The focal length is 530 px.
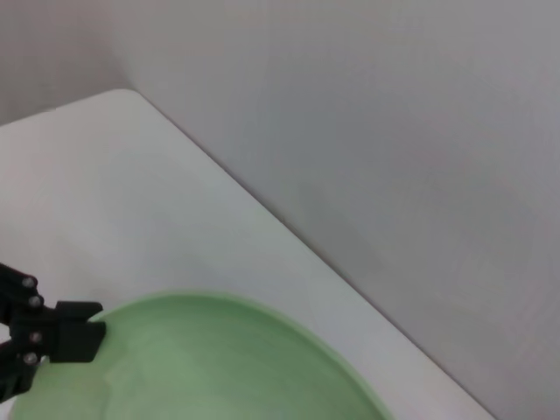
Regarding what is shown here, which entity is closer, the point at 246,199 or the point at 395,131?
the point at 395,131

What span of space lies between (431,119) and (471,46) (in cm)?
5.3

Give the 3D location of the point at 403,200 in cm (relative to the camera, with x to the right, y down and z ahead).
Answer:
(8.5, -0.8, 38.2)

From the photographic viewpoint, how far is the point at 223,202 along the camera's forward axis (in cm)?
54.6

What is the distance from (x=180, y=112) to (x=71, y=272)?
0.230 m

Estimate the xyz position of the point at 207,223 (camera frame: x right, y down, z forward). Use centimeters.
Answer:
(-7.7, 1.2, 52.2)

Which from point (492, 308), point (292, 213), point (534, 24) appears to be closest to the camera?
point (534, 24)

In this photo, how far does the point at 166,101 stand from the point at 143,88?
57 mm

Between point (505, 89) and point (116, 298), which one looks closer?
point (505, 89)

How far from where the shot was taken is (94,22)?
688mm

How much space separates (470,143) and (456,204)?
46 millimetres

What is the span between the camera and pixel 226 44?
0.476 m

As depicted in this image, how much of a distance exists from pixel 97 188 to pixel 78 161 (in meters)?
0.052

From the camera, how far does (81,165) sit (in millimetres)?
571

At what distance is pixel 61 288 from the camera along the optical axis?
1.484 feet

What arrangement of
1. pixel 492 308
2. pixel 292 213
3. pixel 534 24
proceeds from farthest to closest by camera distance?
pixel 292 213 > pixel 492 308 > pixel 534 24

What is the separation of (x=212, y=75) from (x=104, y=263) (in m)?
0.205

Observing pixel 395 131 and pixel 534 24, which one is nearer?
pixel 534 24

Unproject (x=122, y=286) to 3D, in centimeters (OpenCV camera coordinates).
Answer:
(-14.0, 6.5, 45.8)

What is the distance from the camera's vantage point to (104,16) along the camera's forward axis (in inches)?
25.75

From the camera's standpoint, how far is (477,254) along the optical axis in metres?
0.350

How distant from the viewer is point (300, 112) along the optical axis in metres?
0.433

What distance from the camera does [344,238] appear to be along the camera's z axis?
461 millimetres
